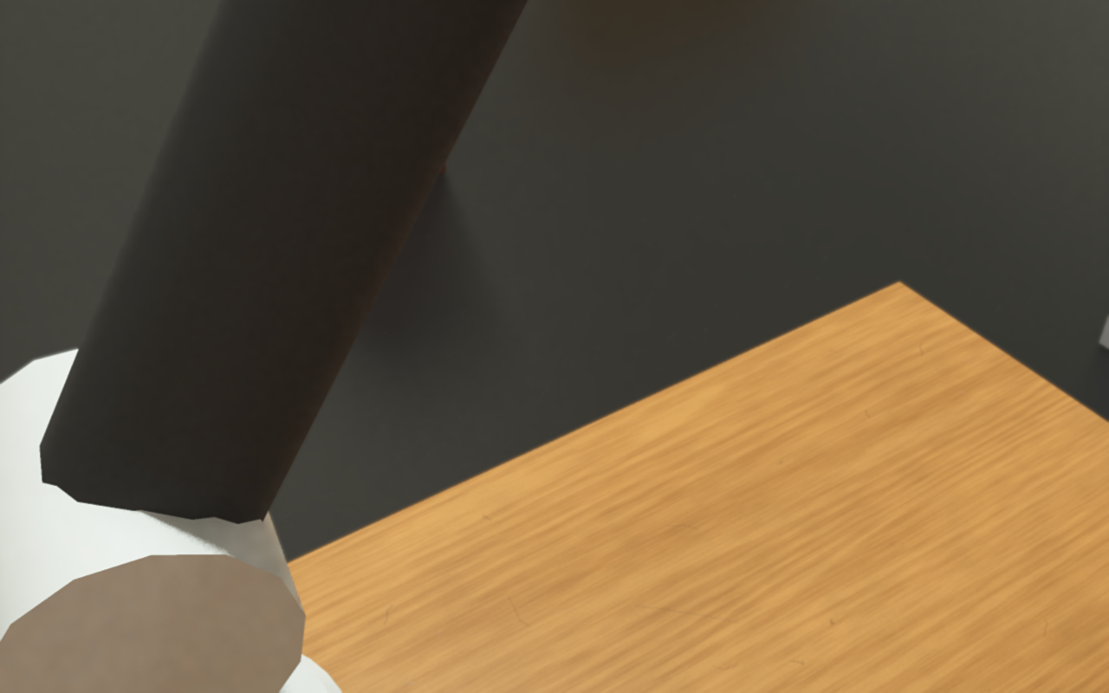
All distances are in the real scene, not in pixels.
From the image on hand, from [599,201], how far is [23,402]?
77.75 inches

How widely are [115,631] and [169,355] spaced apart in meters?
0.056

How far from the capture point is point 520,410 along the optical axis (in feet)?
5.862

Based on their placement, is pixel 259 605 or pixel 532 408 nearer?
pixel 259 605

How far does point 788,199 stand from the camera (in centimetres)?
221.2

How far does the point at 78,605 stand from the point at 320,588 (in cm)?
18.4

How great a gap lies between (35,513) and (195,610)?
1.43 inches

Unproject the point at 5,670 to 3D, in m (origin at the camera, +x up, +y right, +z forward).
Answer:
(-0.061, -0.103, 0.233)

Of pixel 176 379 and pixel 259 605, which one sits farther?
pixel 259 605

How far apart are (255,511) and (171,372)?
0.041 m

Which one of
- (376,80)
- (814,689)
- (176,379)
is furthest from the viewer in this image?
(814,689)

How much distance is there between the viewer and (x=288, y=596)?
253 millimetres

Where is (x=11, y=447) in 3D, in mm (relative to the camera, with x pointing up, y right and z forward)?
(-21, -113, 259)

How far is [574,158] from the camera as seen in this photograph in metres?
2.331

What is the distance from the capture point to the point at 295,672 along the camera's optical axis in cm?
34.4

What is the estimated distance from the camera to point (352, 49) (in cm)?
20.2

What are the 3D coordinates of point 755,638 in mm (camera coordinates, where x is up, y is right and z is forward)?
(-93, 64, 394)

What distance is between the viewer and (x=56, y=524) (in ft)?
0.781

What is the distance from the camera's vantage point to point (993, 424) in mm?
469

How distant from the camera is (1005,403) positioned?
1.571 feet

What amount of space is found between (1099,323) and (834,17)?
3.730 ft

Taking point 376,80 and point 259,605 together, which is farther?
point 259,605

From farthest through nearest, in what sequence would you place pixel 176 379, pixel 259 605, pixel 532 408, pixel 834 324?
1. pixel 532 408
2. pixel 834 324
3. pixel 259 605
4. pixel 176 379
